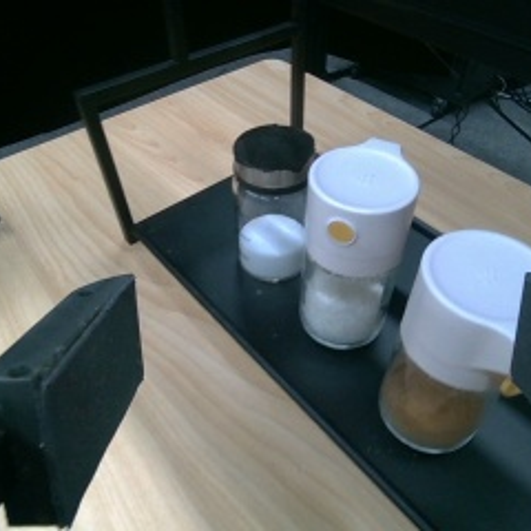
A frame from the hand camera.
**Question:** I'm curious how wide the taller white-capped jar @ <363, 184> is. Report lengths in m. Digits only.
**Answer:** 0.054

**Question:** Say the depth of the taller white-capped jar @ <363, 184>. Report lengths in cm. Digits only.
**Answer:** 25.3

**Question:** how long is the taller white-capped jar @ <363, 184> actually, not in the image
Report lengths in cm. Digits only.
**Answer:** 13.6

